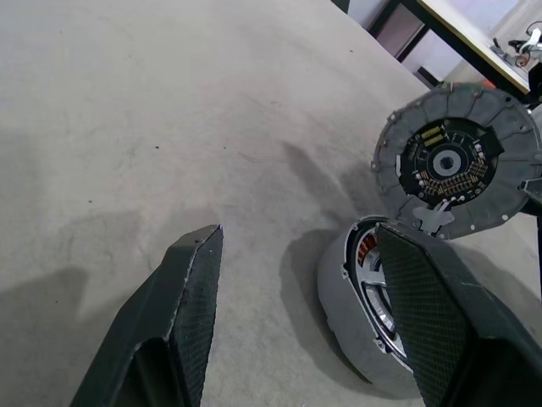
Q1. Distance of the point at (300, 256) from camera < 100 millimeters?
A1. No.

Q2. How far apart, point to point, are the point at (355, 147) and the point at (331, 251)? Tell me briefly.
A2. roughly 141 millimeters

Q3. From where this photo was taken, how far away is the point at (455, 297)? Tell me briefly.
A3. Maybe 65 millimeters.

